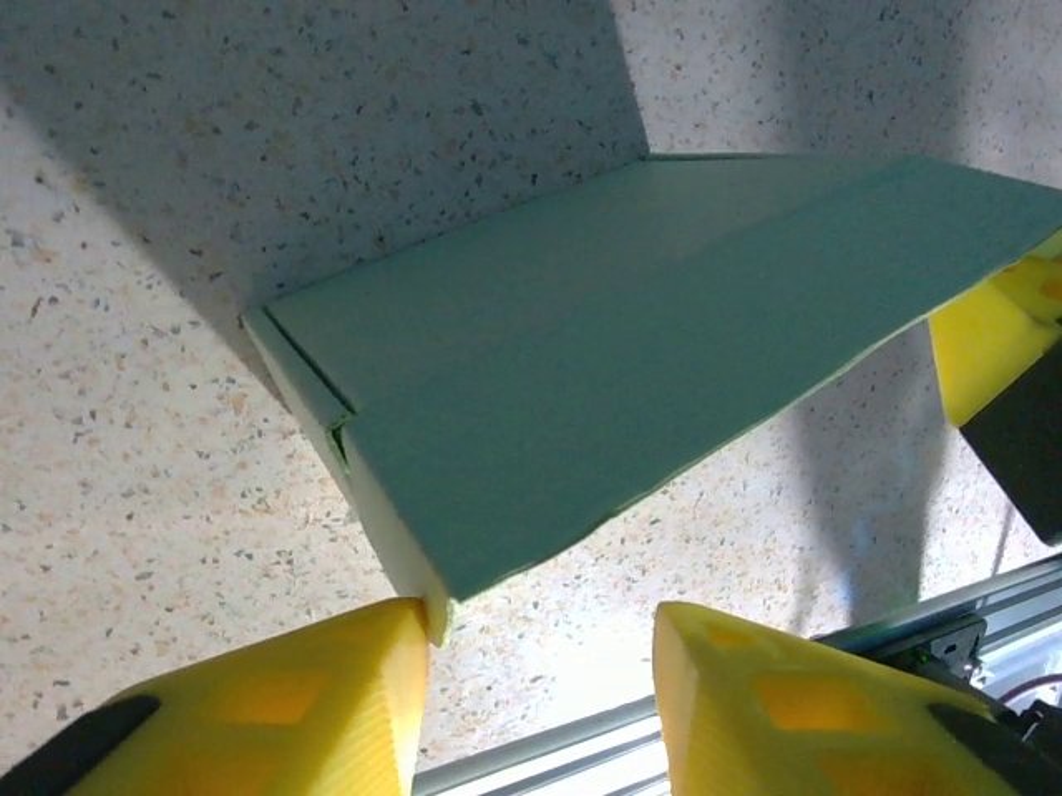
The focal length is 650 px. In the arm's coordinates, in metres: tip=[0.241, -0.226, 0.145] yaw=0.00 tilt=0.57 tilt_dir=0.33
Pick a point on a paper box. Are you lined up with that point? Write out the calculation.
Paper box: pixel (495, 385)
Going straight down, the gripper lands at: (324, 399)
Gap right in the image ≈ 0.006 m
Gap up in the image ≈ 0.030 m
Image right, in the arm's axes = (cos(yaw), sin(yaw)) = (cos(0.00), sin(0.00)) = (1.000, 0.000)
Image up, in the arm's axes = (-sin(yaw), cos(yaw)) = (0.000, 1.000)
Move = gap right × image right + gap up × image up = 0.006 × (1.000, 0.000) + 0.030 × (0.000, 1.000) = (0.006, 0.030) m
Target = tip + move = (0.241, -0.226) + (0.006, 0.030) = (0.247, -0.196) m
Distance to move = √(0.006² + 0.030²) = 0.031 m
Lined up (within 0.02 m)? 0.031 ≥ 0.02, so no
